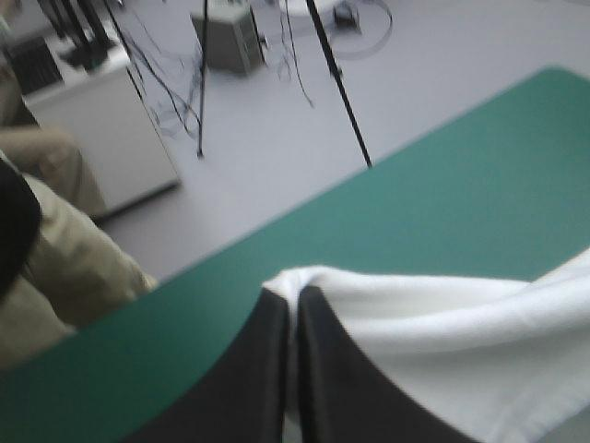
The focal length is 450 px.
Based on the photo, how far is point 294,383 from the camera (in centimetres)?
11.3

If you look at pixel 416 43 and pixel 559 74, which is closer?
pixel 559 74

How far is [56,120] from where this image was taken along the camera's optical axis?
68.96 inches

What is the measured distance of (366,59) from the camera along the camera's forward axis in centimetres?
259.9

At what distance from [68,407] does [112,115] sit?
147.0 cm

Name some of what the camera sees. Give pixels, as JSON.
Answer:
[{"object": "T-shirt", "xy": [442, 341]}]

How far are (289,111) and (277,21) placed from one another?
1.094 m

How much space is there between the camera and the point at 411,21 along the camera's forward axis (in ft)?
9.132

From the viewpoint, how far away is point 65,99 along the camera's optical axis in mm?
1731

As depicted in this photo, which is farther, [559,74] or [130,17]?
[130,17]

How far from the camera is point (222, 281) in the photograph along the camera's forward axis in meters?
0.672

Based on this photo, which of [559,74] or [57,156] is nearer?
[559,74]

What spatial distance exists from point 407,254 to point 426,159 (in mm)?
200

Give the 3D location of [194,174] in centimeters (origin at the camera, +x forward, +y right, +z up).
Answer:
(217.9, -46.0, 11.5)

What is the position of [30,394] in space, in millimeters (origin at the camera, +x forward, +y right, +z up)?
(612, -346, -260)

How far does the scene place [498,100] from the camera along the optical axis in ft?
2.694

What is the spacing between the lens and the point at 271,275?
0.660 meters

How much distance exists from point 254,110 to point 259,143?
29.5cm
